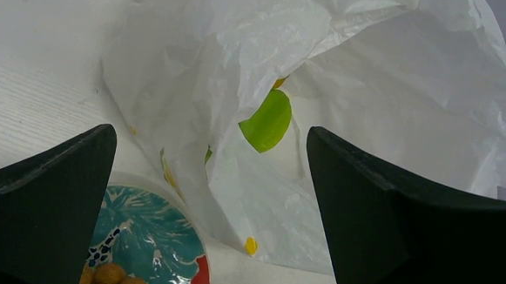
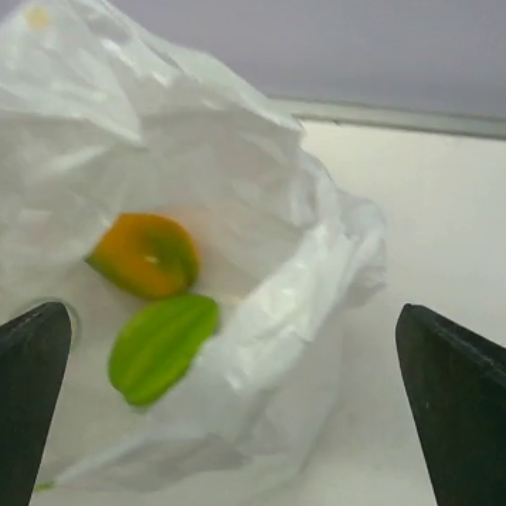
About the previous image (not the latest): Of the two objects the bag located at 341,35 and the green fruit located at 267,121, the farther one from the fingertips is the green fruit.
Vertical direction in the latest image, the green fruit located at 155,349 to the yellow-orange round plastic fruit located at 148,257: up.
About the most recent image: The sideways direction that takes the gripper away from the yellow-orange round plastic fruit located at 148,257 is right.
